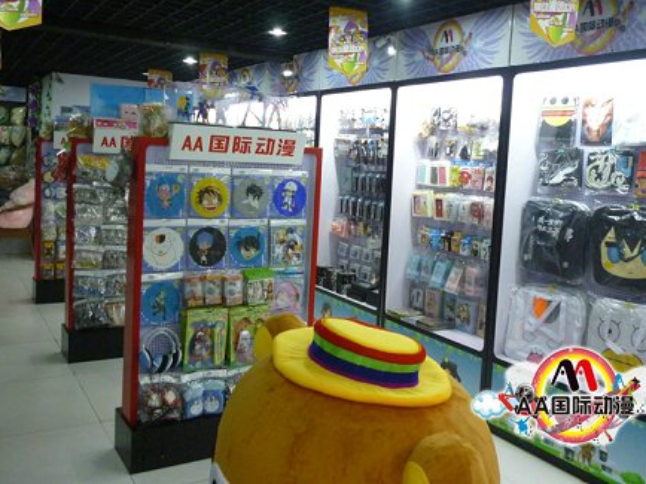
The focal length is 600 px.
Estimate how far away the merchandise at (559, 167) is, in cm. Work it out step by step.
Edge pixels: (537, 167), (582, 167)
Physical size ≈ 24.1 cm
Size in pixels = 582 - 537 = 45 px
Depth = focal length · physical size / size in pixels = 600 · 24.1 / 45 = 321.3 cm
